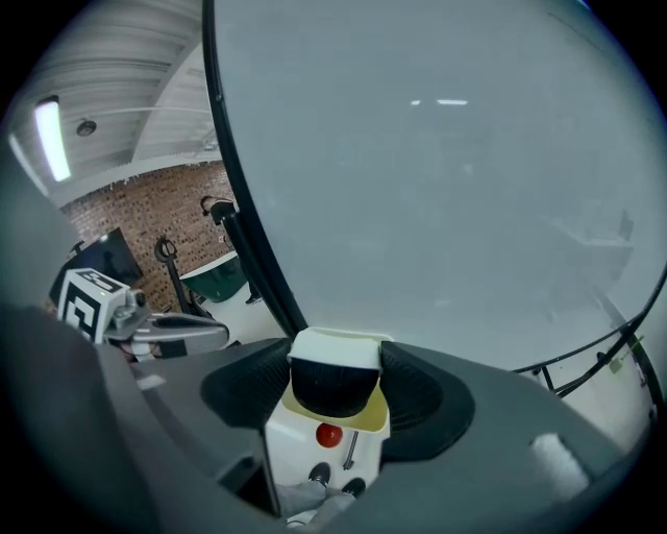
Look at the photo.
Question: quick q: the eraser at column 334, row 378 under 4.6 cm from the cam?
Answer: No.

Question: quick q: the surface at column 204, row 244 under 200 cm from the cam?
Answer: No.

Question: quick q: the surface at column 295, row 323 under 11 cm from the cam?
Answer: No.

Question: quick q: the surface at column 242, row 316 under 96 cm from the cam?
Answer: No.

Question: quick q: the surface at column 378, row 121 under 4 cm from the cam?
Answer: No.

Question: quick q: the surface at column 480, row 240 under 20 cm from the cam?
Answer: Yes.

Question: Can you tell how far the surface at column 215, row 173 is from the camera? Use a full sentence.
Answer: In this image, the depth of the surface at column 215, row 173 is roughly 279.1 cm.

